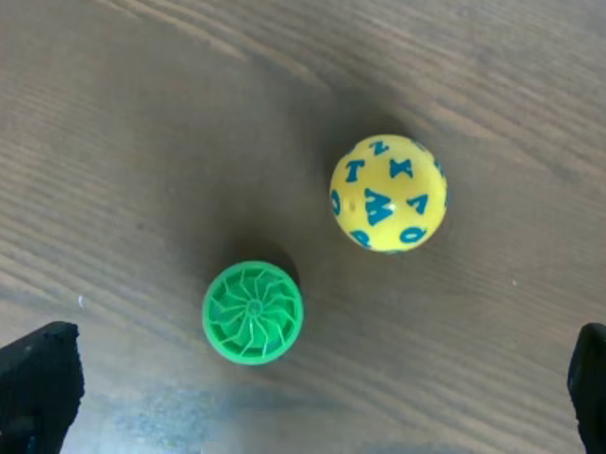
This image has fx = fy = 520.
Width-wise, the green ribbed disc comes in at 5.1 cm.
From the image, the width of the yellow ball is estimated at 6.0 cm.
